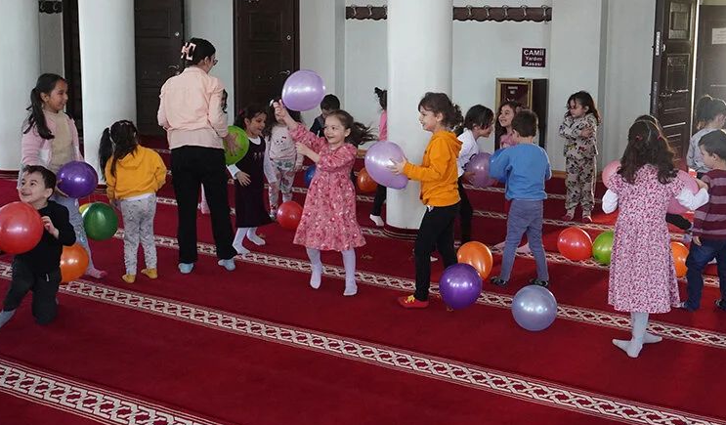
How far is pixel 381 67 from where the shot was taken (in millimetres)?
13313

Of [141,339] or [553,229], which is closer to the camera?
[141,339]

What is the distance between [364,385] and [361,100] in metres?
9.04

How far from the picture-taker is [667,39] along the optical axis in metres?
10.5

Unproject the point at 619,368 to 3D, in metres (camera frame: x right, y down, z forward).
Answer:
(1.38, 0.84, 5.09)

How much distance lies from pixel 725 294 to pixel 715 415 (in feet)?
5.94

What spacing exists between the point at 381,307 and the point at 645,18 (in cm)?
682

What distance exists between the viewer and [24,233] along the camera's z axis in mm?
5296

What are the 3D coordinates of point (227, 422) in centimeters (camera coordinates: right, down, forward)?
(-63, 97, 438)

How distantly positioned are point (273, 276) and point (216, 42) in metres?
8.70

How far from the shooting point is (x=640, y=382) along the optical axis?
489 centimetres

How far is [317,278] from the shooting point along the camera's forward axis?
6637 millimetres

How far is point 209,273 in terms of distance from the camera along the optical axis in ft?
23.2

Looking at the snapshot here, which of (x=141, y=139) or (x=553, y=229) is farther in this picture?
(x=141, y=139)

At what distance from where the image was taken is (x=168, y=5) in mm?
15086

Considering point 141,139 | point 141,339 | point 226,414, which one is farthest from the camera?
point 141,139

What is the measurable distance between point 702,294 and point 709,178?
1003mm

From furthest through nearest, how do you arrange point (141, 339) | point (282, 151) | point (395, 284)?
point (282, 151), point (395, 284), point (141, 339)

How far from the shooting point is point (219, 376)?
4951 mm

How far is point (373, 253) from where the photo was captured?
25.3 feet

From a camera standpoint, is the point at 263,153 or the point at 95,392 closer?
the point at 95,392

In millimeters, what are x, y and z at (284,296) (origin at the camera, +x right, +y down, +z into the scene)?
(-531, 570, 6439)

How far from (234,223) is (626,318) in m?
4.14
